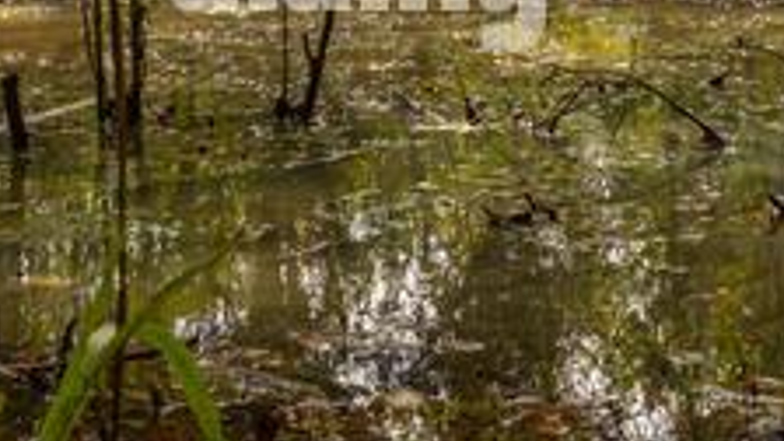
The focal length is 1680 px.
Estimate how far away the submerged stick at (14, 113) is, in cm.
363.1
